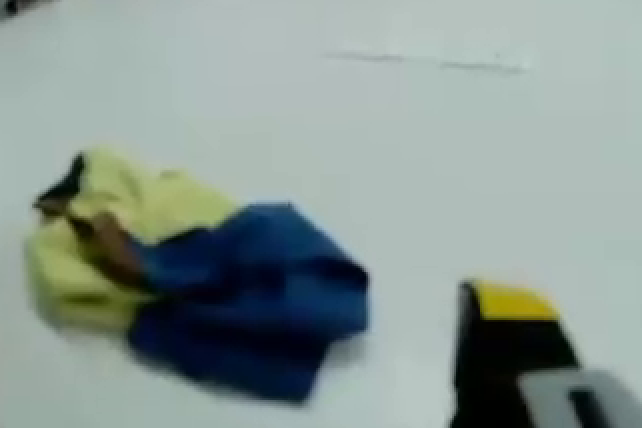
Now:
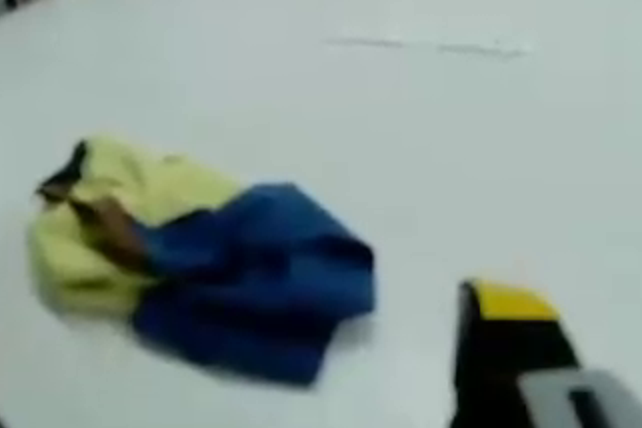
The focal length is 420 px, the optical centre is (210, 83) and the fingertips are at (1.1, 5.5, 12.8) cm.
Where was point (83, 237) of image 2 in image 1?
[80, 252]
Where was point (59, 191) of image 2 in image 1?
[56, 205]
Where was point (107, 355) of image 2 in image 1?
[103, 368]
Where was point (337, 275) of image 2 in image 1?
[331, 295]
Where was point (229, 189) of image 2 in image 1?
[226, 207]
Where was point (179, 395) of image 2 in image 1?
[174, 409]
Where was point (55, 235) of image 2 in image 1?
[52, 249]
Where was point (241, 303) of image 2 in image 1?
[236, 322]
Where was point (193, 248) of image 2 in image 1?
[189, 266]
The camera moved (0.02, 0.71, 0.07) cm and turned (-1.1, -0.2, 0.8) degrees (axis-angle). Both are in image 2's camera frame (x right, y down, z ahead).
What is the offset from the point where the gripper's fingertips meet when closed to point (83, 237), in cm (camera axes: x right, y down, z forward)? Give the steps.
In image 1: (80, 252)
Lens distortion: too large to triangulate
Estimated depth ~ 27.1 cm
Right of the camera ~ -8.9 cm
Down from the camera ~ 10.8 cm
From the fingertips = (right, down, depth) - fingertips = (-8.9, 10.8, 27.1) - (1.1, 5.5, 12.8) = (-10.0, 5.3, 14.3) cm
Between the fingers? no
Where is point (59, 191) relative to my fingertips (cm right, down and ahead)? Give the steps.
In image 1: (56, 205)
Lens distortion: too large to triangulate
Estimated depth ~ 31.9 cm
Right of the camera ~ -12.3 cm
Down from the camera ~ 8.8 cm
From the fingertips = (right, down, depth) - fingertips = (-12.3, 8.8, 31.9) - (1.1, 5.5, 12.8) = (-13.4, 3.3, 19.1) cm
Between the fingers? no
